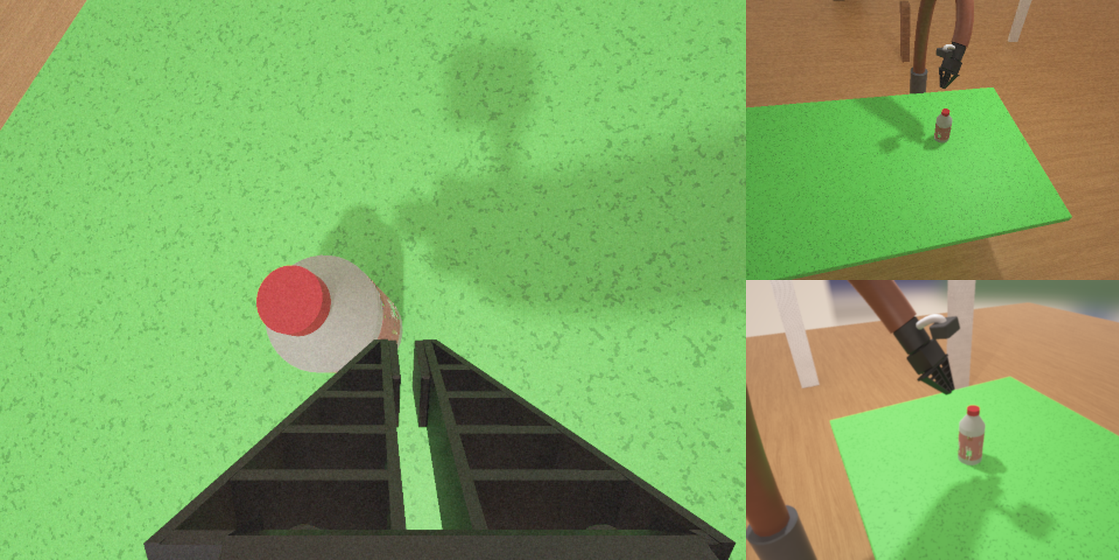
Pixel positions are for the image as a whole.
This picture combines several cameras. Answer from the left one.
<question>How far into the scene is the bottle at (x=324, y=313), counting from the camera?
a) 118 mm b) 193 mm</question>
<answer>b) 193 mm</answer>
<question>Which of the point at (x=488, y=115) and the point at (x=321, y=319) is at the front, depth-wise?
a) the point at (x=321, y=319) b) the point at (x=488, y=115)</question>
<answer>a) the point at (x=321, y=319)</answer>
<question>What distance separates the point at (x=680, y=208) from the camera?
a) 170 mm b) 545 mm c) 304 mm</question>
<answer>c) 304 mm</answer>
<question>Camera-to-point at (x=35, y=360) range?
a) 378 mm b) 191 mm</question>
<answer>a) 378 mm</answer>
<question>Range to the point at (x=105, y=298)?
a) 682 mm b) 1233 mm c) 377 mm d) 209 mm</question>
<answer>c) 377 mm</answer>
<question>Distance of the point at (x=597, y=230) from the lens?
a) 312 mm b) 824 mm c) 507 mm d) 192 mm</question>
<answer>a) 312 mm</answer>
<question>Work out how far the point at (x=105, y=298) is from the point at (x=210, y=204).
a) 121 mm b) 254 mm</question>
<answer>a) 121 mm</answer>
